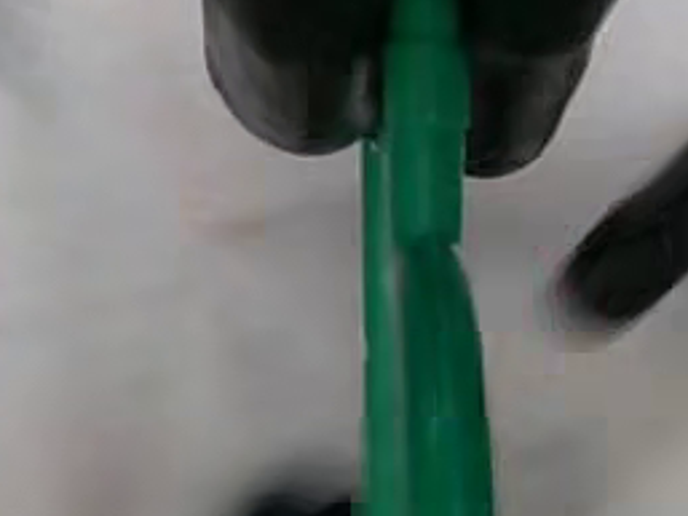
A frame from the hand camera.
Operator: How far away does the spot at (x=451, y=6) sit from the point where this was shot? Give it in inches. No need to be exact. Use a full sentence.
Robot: The distance between the lens and the spot at (x=451, y=6) is 3 in.
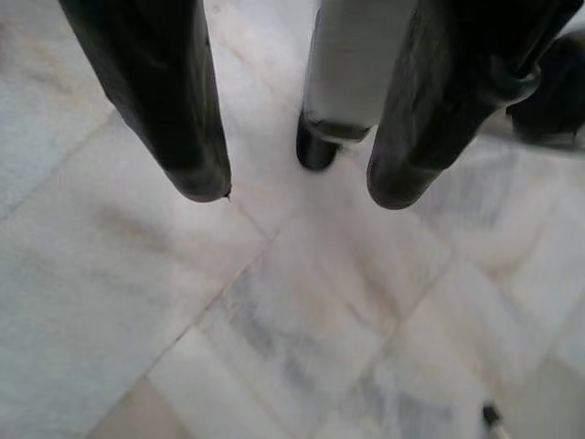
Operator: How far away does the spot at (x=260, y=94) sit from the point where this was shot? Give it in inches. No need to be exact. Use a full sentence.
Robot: The distance between the lens and the spot at (x=260, y=94) is 24 in.
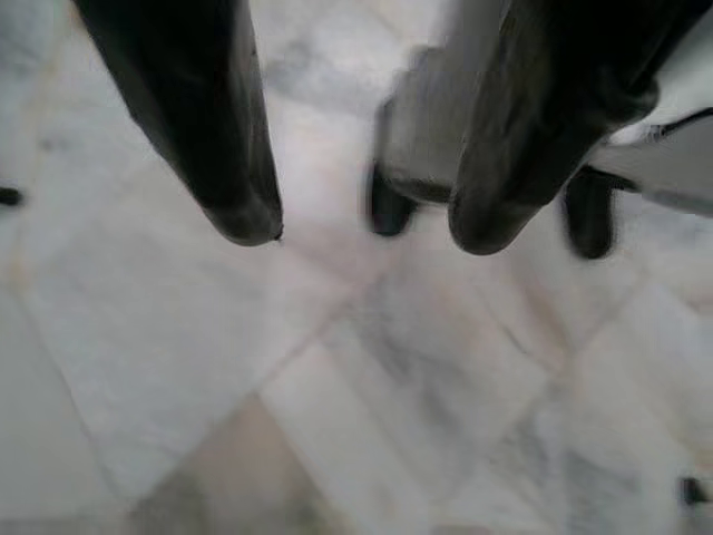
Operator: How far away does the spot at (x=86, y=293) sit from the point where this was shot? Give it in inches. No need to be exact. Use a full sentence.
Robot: The distance between the lens and the spot at (x=86, y=293) is 23 in.
